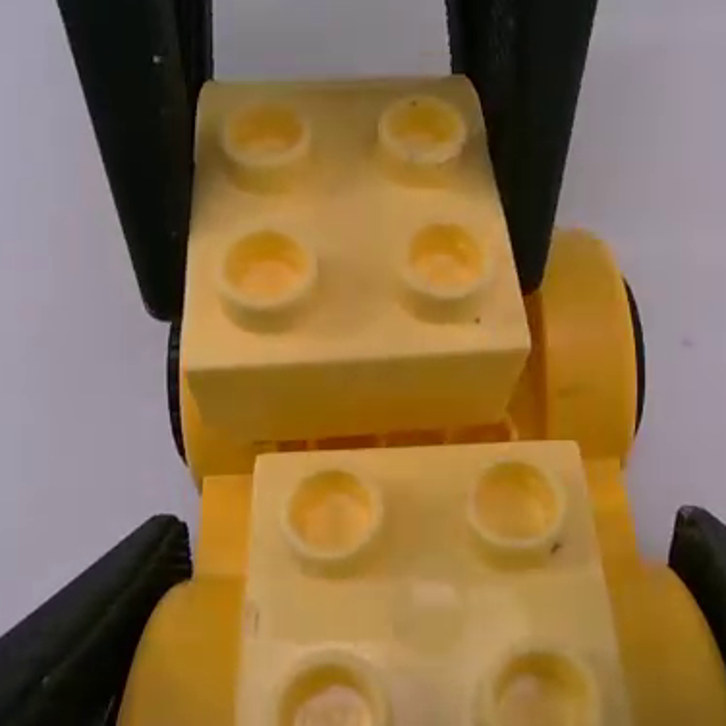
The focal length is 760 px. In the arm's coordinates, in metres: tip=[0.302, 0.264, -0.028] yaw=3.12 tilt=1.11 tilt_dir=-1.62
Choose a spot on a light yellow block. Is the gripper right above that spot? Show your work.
Light yellow block: at (425, 593)
Going straight down, the gripper lands at: (426, 556)
Error right in the picture ≈ -0.002 m
Error up in the picture ≈ -0.012 m
Picture right, in the arm's axes = (cos(yaw), sin(yaw)) = (cos(3.12), sin(3.12)) = (-1.000, 0.022)
Picture up, in the arm's axes = (-sin(yaw), cos(yaw)) = (-0.022, -1.000)
Move = error right × picture right + error up × picture up = -0.002 × (-1.000, 0.022) + (-0.012) × (-0.022, -1.000) = (0.002, 0.012) m
New position = tip + move = (0.302, 0.264) + (0.002, 0.012) = (0.304, 0.276) m
Length of the move = √(0.002² + 0.012²) = 0.012 m
Lined up (within 0.02 m)? 0.012 < 0.02, so yes
